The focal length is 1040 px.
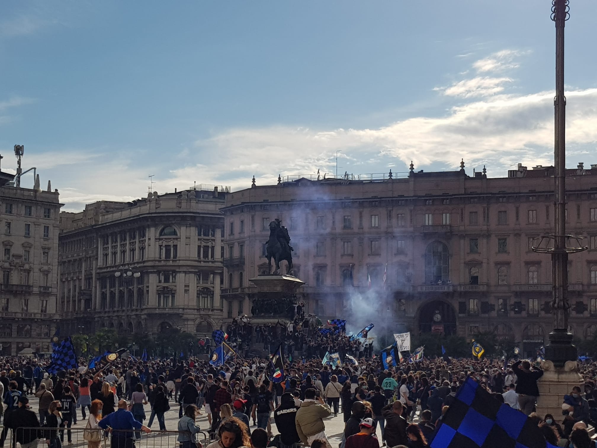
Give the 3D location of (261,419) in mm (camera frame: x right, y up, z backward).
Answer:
(-862, -4594, -24438)

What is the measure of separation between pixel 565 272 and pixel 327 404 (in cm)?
1058

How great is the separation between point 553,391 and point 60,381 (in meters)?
11.9

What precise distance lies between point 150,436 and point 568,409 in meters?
9.02

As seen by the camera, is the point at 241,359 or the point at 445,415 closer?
the point at 445,415

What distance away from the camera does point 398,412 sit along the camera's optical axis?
15.5 m

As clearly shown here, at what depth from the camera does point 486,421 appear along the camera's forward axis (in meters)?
9.33

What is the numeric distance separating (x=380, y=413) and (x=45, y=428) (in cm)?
881

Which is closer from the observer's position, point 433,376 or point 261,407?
point 261,407

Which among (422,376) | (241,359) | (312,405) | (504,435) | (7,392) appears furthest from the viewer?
(241,359)

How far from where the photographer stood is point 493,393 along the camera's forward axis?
1892 centimetres

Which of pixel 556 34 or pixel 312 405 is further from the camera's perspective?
pixel 556 34

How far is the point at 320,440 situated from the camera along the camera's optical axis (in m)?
10.8

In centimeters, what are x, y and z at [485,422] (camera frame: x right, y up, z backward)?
(168, -178, -933)

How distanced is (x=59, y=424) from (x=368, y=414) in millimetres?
7081

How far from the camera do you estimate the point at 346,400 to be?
86.6 ft

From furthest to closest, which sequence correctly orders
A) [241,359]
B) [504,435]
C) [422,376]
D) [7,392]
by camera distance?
[241,359], [422,376], [7,392], [504,435]

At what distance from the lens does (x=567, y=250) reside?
2417cm

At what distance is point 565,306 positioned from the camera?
79.8 ft

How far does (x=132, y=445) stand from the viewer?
16984 mm

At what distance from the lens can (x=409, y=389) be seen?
2984cm

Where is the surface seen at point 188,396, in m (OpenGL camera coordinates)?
(-2.81, -4.42, -26.59)

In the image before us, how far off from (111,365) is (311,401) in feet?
84.6
